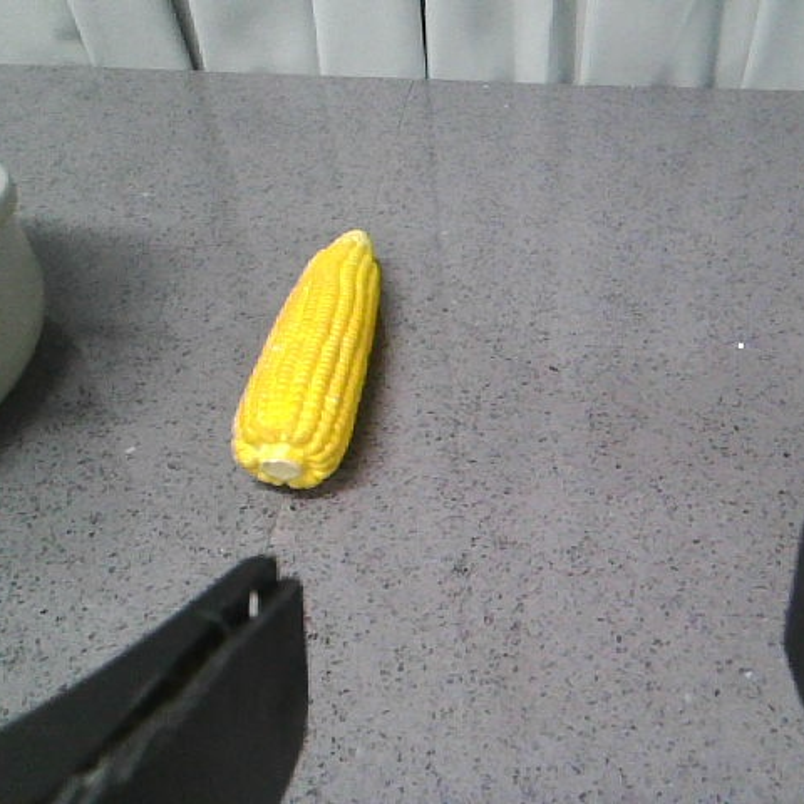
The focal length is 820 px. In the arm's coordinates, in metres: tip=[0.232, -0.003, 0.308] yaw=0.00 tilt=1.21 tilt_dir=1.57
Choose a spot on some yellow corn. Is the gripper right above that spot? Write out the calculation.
Yellow corn: pixel (293, 419)
Going straight down, the gripper lands: below the image
Error right in the image ≈ -0.106 m
Error up in the image ≈ 0.191 m
Image right, in the arm's axes = (cos(yaw), sin(yaw)) = (cos(0.00), sin(0.00)) = (1.000, 0.000)
Image up, in the arm's axes = (-sin(yaw), cos(yaw)) = (0.000, 1.000)
Move = error right × image right + error up × image up = -0.106 × (1.000, 0.000) + 0.191 × (0.000, 1.000) = (-0.106, 0.191) m
New position = tip + move = (0.232, -0.003) + (-0.106, 0.191) = (0.126, 0.188) m
Length of the move = √((-0.106)² + 0.191²) = 0.218 m
Lined up (within 0.02 m)? 0.218 ≥ 0.02, so no
